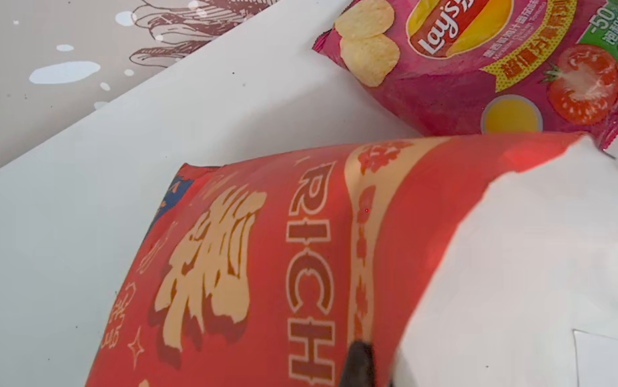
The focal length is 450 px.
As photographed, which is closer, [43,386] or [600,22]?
[600,22]

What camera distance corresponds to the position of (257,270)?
5.55 inches

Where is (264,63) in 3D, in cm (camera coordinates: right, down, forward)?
(-4.5, -13.1, 47.5)

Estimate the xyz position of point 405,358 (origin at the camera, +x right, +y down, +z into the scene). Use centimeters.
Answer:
(1.8, 2.7, 8.6)

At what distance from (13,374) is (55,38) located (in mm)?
291

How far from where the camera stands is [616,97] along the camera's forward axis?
0.272 m

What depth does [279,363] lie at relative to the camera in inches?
4.99

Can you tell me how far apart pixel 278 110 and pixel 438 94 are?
180 mm

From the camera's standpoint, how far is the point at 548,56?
28.3 cm

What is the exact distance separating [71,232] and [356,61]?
327 mm

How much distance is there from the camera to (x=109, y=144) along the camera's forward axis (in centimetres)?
52.0

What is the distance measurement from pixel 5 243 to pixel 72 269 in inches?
4.04

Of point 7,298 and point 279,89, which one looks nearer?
point 279,89

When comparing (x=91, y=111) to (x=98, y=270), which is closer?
(x=98, y=270)

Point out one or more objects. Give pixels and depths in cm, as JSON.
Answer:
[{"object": "paper bag", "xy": [261, 296], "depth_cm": 13.7}]

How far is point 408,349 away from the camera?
86 millimetres

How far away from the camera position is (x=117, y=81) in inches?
21.55

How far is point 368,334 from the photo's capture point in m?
0.101
